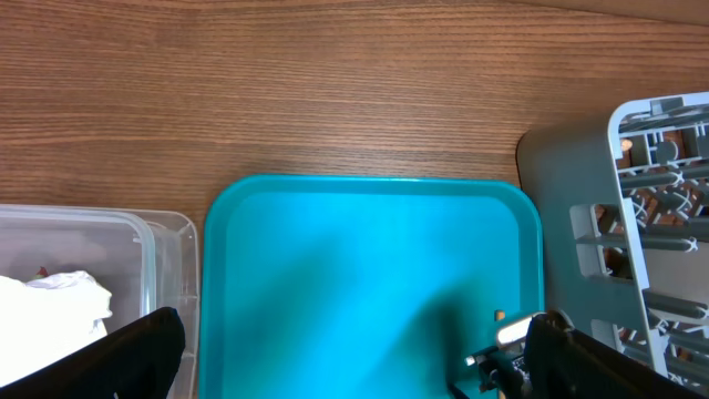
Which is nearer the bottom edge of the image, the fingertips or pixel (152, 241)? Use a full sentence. The fingertips are nearer the bottom of the image than pixel (152, 241).
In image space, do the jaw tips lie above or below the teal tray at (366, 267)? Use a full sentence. In the image, the jaw tips are below the teal tray at (366, 267).
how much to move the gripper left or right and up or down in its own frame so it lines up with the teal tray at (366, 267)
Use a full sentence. It's 1.0 centimetres right and 12.4 centimetres down in the gripper's frame.
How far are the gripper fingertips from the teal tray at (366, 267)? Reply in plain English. Straight-line range from the fingertips to the teal tray at (366, 267): 22.9 centimetres.
